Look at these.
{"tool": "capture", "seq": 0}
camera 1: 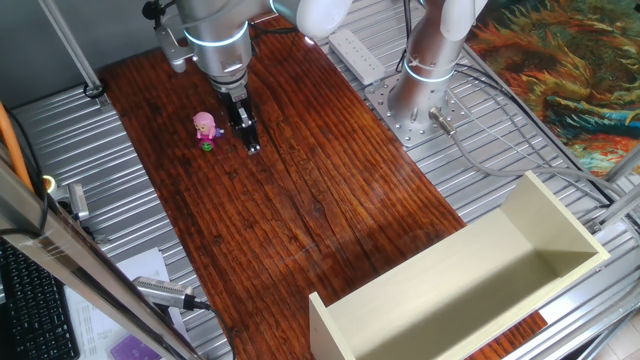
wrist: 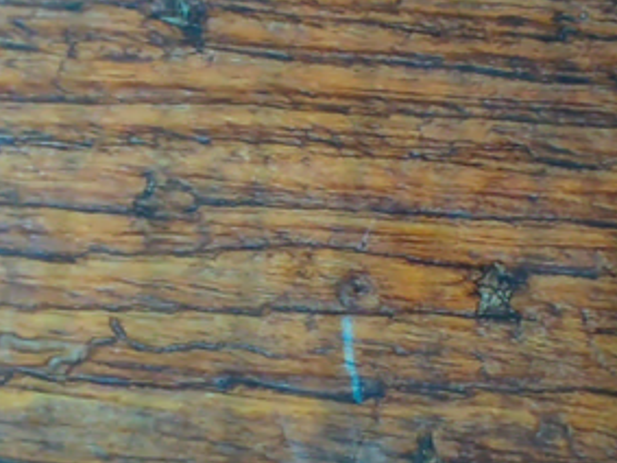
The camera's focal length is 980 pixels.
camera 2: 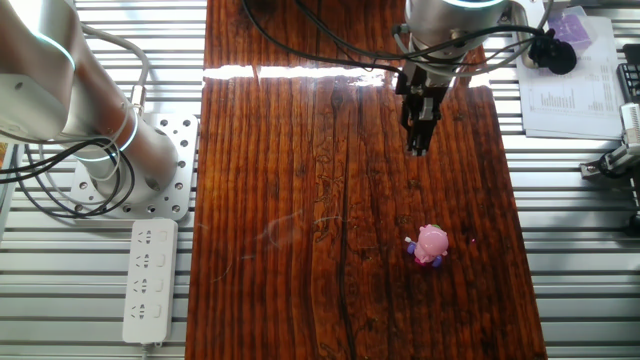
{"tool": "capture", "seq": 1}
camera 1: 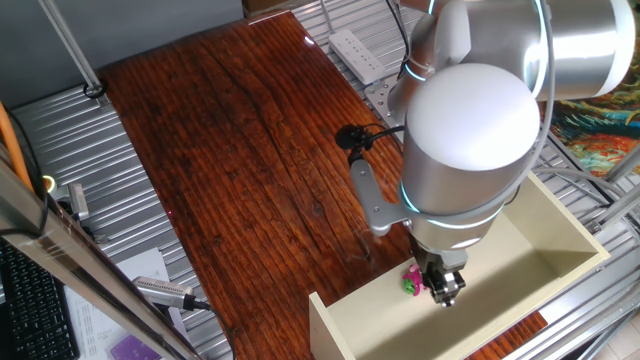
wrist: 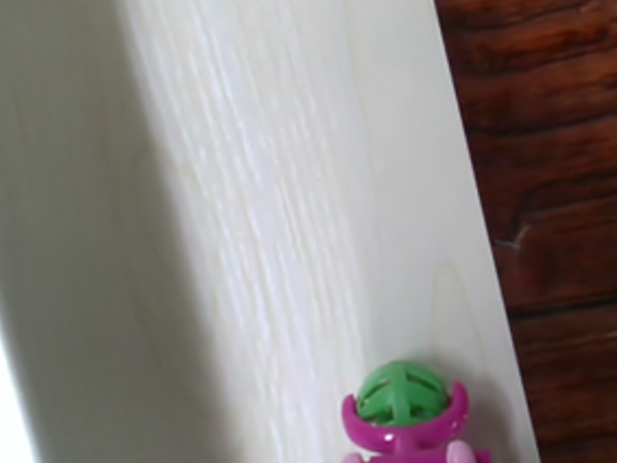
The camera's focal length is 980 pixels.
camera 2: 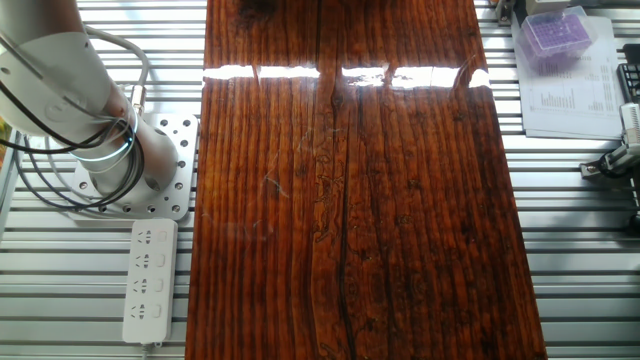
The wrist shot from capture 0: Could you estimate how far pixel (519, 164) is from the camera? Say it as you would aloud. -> Forty-one centimetres
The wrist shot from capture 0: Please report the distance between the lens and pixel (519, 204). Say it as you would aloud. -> Forty-two centimetres
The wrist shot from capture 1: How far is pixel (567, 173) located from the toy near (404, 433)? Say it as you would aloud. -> Thirty-one centimetres
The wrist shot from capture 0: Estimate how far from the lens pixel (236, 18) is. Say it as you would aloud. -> Forty-two centimetres
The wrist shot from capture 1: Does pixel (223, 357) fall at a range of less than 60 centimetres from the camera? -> Yes
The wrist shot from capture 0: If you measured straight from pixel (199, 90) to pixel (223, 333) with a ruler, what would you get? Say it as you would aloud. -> Ten centimetres
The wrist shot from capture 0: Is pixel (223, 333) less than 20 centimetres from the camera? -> No
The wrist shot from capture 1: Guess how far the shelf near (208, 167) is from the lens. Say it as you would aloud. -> Thirty centimetres
